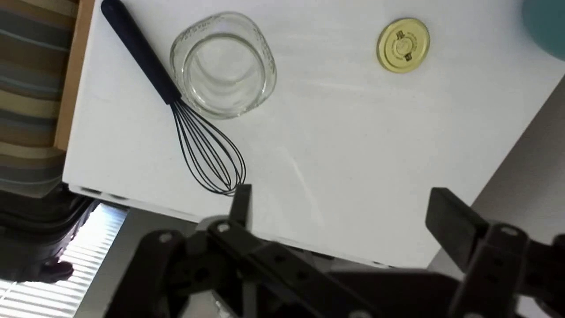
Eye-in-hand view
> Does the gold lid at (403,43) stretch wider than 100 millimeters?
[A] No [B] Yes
[A] No
